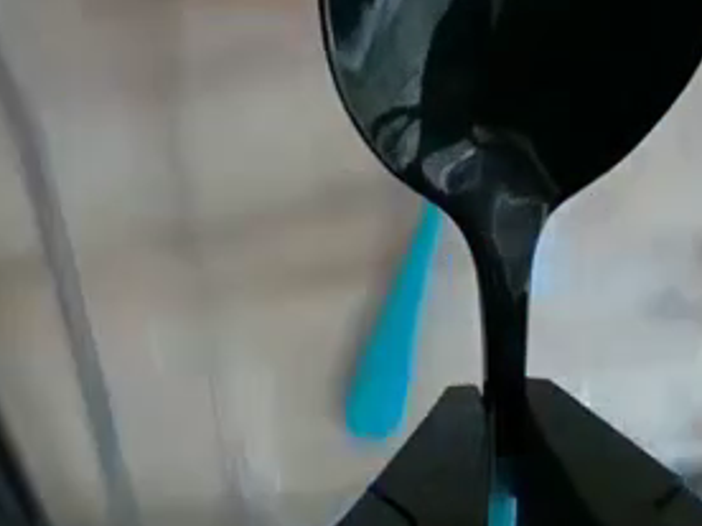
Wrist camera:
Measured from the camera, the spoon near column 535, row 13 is 8.8 cm away.
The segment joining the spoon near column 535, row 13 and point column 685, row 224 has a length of 15.0 cm.
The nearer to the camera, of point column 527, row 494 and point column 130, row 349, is point column 527, row 494.
